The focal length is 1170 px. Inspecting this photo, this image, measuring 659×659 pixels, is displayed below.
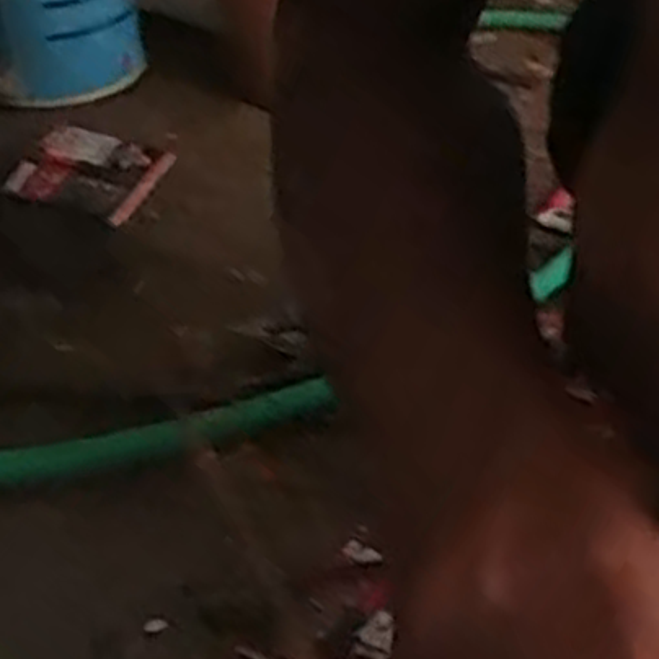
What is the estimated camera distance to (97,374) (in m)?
0.778

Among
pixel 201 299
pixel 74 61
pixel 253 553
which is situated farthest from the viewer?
pixel 74 61

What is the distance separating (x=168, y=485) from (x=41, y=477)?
6.8cm

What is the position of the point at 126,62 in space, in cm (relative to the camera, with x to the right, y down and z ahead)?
(-19.3, -25.3, 109.8)

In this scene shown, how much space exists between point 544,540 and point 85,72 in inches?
35.99

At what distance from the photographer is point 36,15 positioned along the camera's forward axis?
3.203 feet

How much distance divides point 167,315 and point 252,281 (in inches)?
2.56

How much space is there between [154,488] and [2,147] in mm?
455

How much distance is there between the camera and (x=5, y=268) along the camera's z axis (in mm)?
841

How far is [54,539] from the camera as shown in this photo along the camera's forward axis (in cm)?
61.3

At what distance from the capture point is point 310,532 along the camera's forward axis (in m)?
0.611

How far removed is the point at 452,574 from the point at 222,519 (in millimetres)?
420

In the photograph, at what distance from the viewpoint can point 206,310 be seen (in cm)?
84.3

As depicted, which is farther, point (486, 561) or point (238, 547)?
point (238, 547)

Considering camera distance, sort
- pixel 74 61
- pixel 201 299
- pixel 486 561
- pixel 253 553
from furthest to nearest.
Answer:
pixel 74 61
pixel 201 299
pixel 253 553
pixel 486 561

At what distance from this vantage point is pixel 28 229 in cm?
86.7

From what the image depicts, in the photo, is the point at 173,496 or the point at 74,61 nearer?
the point at 173,496

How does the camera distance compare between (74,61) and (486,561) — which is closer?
(486,561)

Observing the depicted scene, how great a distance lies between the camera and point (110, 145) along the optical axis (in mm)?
854

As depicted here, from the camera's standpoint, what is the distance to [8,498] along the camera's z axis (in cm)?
61.3

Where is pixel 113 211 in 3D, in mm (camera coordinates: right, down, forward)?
(-152, -83, 814)

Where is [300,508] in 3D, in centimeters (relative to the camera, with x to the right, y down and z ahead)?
(-1.5, 9.4, 62.0)

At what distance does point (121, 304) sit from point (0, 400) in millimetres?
125
